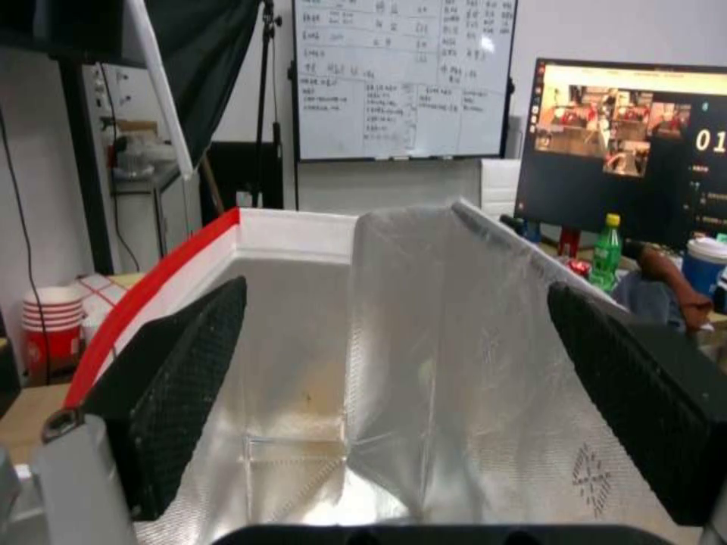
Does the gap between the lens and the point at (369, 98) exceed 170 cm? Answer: Yes.
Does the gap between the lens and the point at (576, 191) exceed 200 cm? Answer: No.
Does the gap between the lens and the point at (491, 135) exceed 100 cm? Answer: Yes.
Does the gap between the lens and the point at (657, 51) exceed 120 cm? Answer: Yes.
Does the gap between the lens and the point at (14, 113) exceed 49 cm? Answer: Yes.
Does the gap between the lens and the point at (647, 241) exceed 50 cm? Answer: Yes.
